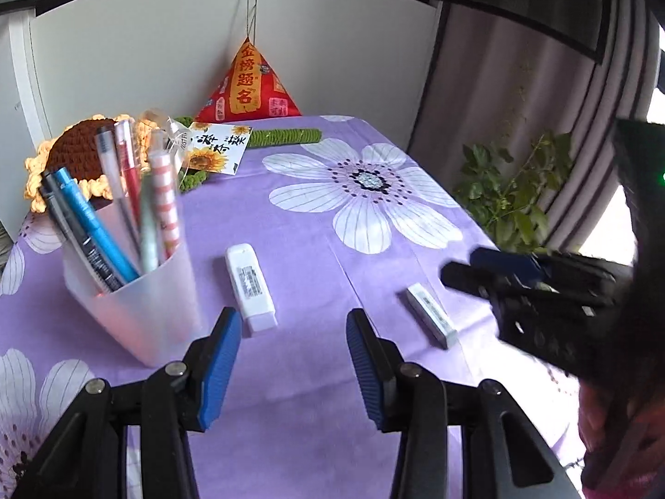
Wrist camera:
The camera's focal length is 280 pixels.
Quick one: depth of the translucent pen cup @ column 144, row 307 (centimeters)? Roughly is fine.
I'd estimate 12 centimeters.
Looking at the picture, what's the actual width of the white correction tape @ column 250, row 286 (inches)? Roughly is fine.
That'd be about 1 inch.
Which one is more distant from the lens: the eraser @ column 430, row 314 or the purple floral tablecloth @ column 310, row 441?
The eraser is deeper.
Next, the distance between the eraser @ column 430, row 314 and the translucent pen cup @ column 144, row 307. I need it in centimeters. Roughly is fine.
I get 20 centimeters.
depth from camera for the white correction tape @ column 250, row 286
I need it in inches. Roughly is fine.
About 8 inches from the camera.
